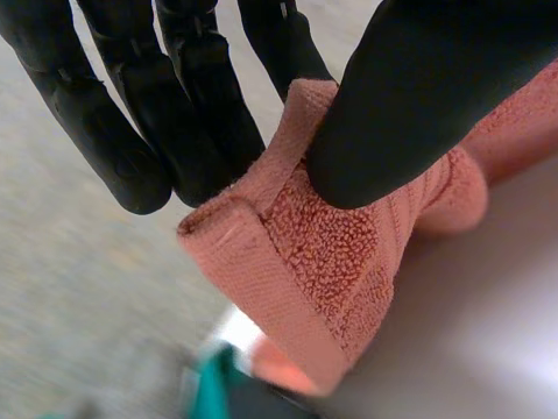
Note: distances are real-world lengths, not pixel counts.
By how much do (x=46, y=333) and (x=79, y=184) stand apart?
0.588 ft

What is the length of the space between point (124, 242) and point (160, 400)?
25.4cm

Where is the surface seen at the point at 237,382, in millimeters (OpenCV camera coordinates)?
(-31, 128, 334)

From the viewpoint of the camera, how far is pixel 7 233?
492 millimetres

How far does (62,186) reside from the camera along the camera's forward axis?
1.665 feet

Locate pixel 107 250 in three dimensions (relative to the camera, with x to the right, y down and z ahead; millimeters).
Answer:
(-203, 49, 531)

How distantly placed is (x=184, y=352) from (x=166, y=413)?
0.097 m

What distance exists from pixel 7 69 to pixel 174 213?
0.241 meters

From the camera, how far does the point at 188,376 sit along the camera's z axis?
36.1 centimetres

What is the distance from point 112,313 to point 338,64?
0.427 m

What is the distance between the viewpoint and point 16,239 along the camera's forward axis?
49.6 centimetres

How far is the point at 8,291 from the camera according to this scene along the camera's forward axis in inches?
19.57

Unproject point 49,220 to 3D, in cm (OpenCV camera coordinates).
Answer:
(-26.2, 1.3, 50.6)

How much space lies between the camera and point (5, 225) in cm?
49.0

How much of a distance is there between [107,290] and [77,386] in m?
0.122

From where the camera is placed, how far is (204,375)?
0.343m

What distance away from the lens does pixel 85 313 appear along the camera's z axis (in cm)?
52.9

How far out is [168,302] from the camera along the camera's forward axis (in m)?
0.560
